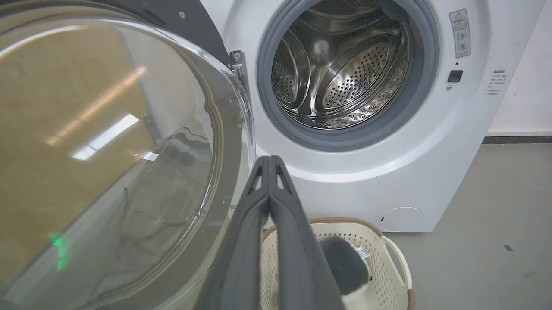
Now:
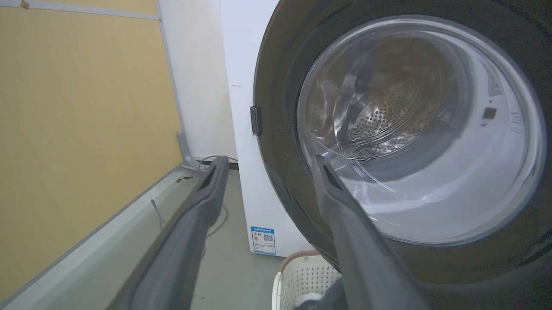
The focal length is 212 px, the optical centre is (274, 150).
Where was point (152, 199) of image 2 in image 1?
[125, 187]
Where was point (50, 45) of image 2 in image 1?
out of view
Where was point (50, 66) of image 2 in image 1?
out of view
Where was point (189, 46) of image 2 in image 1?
hidden
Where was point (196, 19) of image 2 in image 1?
out of view
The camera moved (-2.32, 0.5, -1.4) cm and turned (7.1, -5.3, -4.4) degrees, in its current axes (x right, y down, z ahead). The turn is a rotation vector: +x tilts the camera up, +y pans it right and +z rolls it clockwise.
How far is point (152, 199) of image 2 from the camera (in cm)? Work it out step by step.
Same point in image 1: (125, 187)
Lens distortion: small
Without the rotation = (125, 187) rotated by (-7.1, 5.3, 4.4) degrees = (146, 201)
Shift in x = 146 − 152 = -6 px, too small to triangulate
Estimated depth ≈ 95.7 cm
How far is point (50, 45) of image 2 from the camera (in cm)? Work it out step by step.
Same point in image 1: out of view, so can't triangulate
Estimated depth ≈ 56.2 cm
